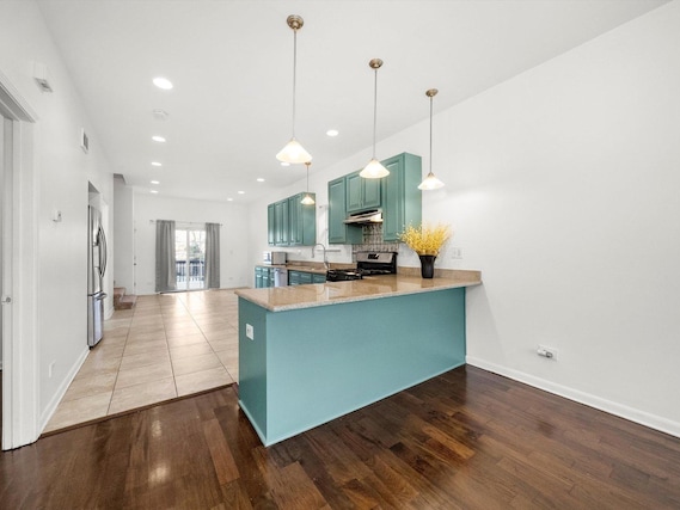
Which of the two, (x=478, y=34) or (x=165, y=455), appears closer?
(x=165, y=455)

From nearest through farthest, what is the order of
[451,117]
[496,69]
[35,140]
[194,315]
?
1. [35,140]
2. [496,69]
3. [451,117]
4. [194,315]

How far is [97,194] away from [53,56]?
221 cm

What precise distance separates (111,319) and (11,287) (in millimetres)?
3782

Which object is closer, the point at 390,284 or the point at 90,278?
the point at 390,284

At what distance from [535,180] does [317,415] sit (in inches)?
105

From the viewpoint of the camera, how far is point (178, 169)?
5431mm

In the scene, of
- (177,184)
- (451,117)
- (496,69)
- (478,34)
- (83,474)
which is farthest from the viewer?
(177,184)

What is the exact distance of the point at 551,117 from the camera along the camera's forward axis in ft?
8.00

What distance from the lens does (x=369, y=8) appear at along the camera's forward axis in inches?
74.1

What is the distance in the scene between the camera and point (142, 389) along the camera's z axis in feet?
7.85

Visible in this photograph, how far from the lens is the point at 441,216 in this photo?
3.29 meters

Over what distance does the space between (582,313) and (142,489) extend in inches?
124

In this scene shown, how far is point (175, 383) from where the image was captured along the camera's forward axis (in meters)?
2.52

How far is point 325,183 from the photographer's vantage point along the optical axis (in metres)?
5.43

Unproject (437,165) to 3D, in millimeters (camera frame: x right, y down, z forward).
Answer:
(1143, -1054, 3318)

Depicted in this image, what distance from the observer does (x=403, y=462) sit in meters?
1.63

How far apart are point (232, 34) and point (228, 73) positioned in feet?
1.64

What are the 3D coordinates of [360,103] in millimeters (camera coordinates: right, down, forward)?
(216, -1662, 3069)

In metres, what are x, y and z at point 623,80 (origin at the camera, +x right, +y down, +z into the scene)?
(2.06, -1.27, 2.09)

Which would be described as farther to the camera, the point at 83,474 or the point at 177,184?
the point at 177,184

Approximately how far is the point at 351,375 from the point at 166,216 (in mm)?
8173

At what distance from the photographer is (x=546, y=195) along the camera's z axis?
8.10 feet
